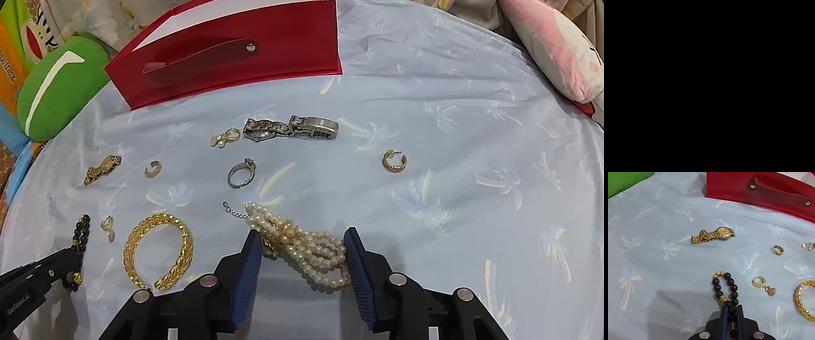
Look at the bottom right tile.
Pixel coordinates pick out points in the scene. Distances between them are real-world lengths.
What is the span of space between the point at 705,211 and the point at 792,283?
19.1 cm

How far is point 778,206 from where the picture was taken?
261 millimetres

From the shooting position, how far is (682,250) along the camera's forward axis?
18.1 centimetres

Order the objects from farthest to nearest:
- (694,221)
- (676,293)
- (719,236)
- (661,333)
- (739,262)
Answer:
1. (694,221)
2. (719,236)
3. (739,262)
4. (676,293)
5. (661,333)

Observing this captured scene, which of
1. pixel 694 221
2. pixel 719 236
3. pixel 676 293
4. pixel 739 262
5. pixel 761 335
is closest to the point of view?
pixel 761 335

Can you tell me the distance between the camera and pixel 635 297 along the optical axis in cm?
13.4

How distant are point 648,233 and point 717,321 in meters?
0.18

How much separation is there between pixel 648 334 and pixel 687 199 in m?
0.26

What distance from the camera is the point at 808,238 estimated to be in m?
0.21

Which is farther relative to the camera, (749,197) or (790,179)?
(749,197)

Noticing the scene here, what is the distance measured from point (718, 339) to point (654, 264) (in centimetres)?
12.8

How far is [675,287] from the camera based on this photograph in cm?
14.4

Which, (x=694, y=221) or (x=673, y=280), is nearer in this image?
(x=673, y=280)

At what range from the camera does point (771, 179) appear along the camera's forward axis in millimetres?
218

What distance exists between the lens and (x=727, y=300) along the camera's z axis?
0.13 metres

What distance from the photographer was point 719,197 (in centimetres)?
28.3

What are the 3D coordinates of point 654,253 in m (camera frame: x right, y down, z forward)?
(-0.079, -0.006, 0.178)

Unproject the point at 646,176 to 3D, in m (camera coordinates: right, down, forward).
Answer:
(-0.264, -0.319, 0.424)

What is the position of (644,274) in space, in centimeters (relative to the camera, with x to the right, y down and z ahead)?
(-8.5, 2.1, 15.4)

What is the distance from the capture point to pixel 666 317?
0.12 meters

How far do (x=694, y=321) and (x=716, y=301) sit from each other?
3.1 centimetres

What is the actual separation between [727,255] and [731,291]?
0.05 metres

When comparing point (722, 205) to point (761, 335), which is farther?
point (722, 205)
